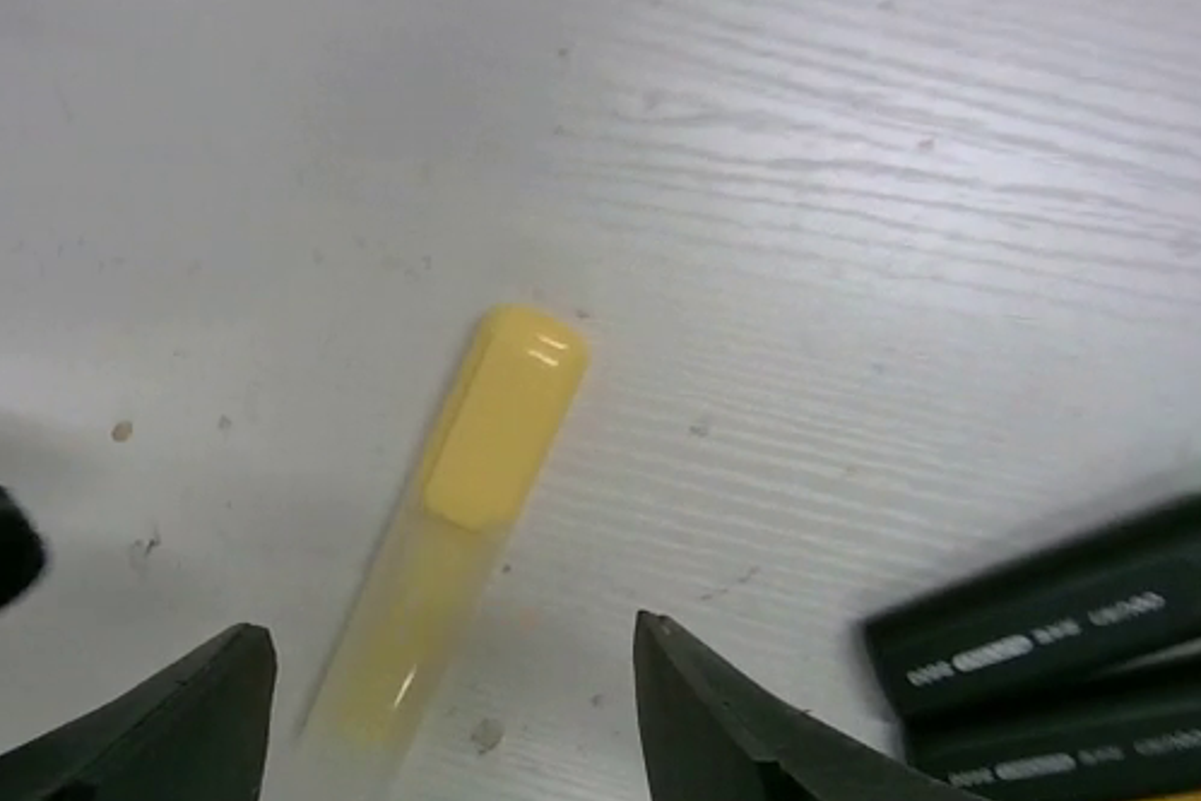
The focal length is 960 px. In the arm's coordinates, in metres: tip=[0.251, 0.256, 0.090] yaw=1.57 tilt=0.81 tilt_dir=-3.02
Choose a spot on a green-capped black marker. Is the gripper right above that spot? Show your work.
Green-capped black marker: pixel (1151, 583)
Where the gripper would land: (500, 582)
Gap right in the image ~ 0.128 m
Gap up in the image ~ 0.002 m
Image right, in the arm's axes = (cos(yaw), sin(yaw)) = (cos(1.57), sin(1.57)) = (0.001, 1.000)
Image up, in the arm's axes = (-sin(yaw), cos(yaw)) = (-1.000, 0.001)
Move = gap right * image right + gap up * image up = 0.128 * (0.001, 1.000) + 0.002 * (-1.000, 0.001) = (-0.002, 0.128) m
New position = tip + move = (0.251, 0.256) + (-0.002, 0.128) = (0.249, 0.384) m
Distance to move = sqrt((-0.002)**2 + 0.128**2) = 0.128 m
Lined up (within 0.02 m)? 0.128 >= 0.02, so no
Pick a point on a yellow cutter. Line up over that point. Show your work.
Yellow cutter: pixel (521, 371)
Where the gripper would land: (500, 582)
Gap right in the image ~ 0.007 m
Gap up in the image ~ 0.045 m
Image right, in the arm's axes = (cos(yaw), sin(yaw)) = (cos(1.57), sin(1.57)) = (0.001, 1.000)
Image up, in the arm's axes = (-sin(yaw), cos(yaw)) = (-1.000, 0.001)
Move = gap right * image right + gap up * image up = 0.007 * (0.001, 1.000) + 0.045 * (-1.000, 0.001) = (-0.045, 0.007) m
New position = tip + move = (0.251, 0.256) + (-0.045, 0.007) = (0.206, 0.263) m
Distance to move = sqrt((-0.045)**2 + 0.007**2) = 0.046 m
Lined up before the move (within 0.02 m)? 0.046 >= 0.02, so no
